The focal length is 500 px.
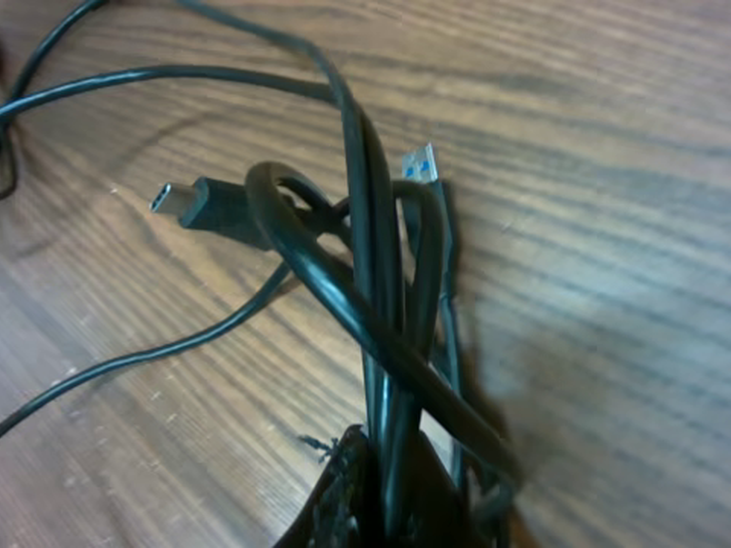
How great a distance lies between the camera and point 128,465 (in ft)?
0.70

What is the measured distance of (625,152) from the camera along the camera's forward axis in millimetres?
155

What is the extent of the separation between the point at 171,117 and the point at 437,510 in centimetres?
23.4

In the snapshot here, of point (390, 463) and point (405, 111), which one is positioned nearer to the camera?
point (390, 463)

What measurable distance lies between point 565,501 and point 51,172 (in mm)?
289

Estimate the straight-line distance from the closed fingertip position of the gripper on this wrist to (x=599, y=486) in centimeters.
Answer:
8.3

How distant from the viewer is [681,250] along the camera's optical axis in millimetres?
143

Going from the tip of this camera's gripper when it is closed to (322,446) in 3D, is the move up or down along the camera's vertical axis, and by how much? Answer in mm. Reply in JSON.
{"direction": "down", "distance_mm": 28}

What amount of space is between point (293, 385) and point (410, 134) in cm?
10.6

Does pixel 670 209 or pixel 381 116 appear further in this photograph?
pixel 381 116

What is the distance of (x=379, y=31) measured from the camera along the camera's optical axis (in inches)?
8.03

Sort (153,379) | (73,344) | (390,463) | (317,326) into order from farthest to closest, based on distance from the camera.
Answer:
(73,344) > (153,379) > (317,326) > (390,463)

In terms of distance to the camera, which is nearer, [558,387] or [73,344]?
[558,387]

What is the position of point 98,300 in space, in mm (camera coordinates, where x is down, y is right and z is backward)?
(12, -125, -240)

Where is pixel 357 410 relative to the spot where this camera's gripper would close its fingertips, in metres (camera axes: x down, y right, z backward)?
(0.014, -0.009, -0.081)

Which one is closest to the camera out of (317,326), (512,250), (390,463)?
(390,463)

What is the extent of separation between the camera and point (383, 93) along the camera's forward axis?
0.648ft

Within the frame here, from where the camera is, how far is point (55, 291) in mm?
254

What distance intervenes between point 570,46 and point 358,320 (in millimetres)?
147

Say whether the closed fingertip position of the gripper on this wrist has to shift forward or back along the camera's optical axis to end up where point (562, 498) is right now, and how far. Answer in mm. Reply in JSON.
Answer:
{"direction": "forward", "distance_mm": 50}

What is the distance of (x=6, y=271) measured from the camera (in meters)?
0.27

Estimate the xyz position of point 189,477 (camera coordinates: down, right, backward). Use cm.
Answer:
(8.0, -6.9, -20.0)

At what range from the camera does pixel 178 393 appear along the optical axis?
0.690ft

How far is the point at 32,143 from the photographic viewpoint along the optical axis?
285 millimetres

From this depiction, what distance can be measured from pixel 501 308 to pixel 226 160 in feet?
0.45

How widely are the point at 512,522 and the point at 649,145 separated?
12.7cm

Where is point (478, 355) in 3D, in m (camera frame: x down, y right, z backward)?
(0.027, 0.038, -0.163)
